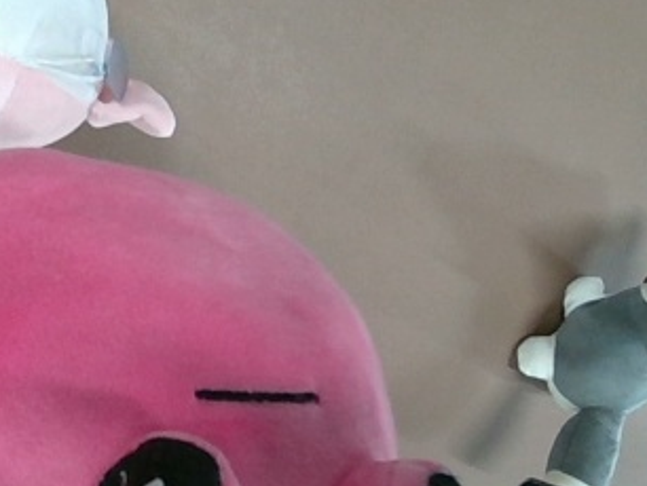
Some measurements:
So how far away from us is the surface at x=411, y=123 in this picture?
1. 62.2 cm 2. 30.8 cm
1.
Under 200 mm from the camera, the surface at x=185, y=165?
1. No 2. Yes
1.
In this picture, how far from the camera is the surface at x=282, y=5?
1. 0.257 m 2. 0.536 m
2.
